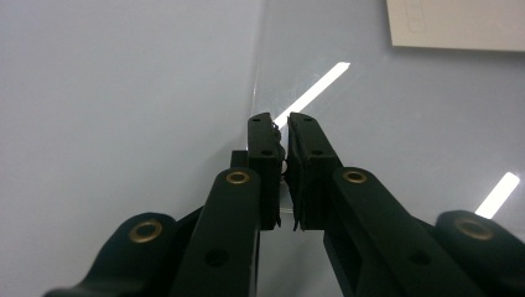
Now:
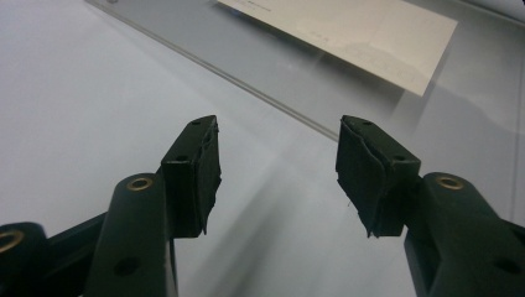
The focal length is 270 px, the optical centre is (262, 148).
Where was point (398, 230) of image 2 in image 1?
on the gripper
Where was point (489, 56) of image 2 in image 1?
out of view
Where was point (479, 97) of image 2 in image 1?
out of view
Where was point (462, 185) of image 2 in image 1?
on the gripper
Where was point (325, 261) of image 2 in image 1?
out of view
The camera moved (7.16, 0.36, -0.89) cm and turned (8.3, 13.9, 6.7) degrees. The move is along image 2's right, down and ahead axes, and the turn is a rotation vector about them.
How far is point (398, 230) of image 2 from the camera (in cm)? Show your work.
In image 1: it moves with the camera, so can't triangulate
Depth by eye ≈ 8.1 cm
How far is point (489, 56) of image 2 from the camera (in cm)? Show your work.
In image 1: out of view, so can't triangulate
Depth by eye ≈ 27.2 cm
